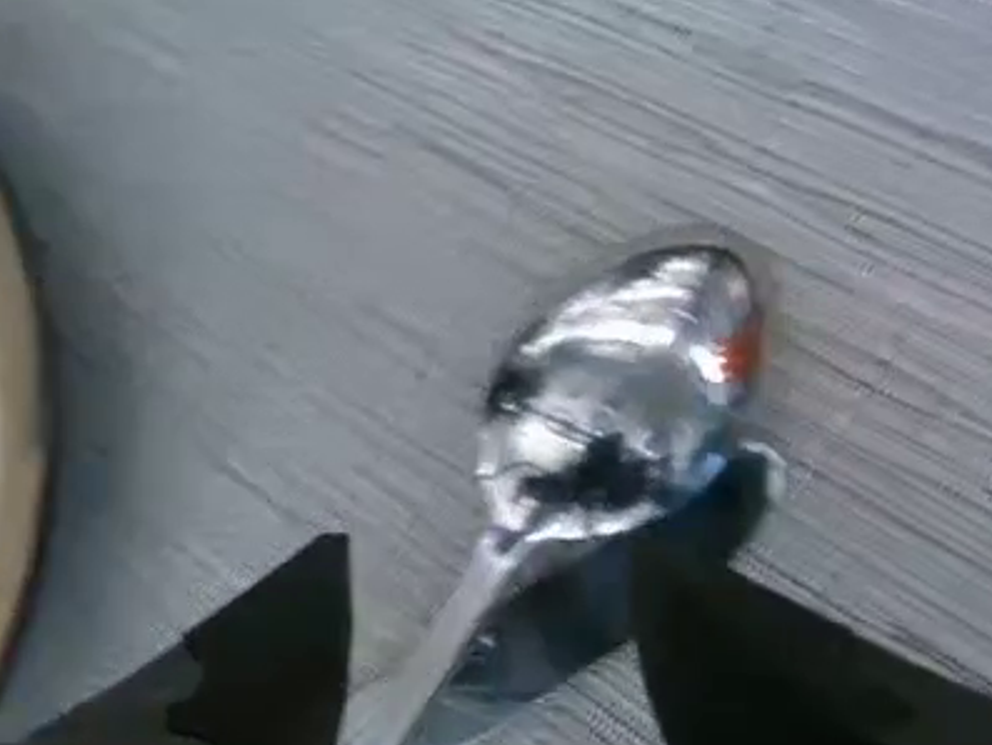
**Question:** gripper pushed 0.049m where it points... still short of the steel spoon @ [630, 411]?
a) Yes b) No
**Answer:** b)

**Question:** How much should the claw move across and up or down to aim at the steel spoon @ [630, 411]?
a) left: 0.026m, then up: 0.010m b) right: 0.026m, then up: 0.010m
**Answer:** b)

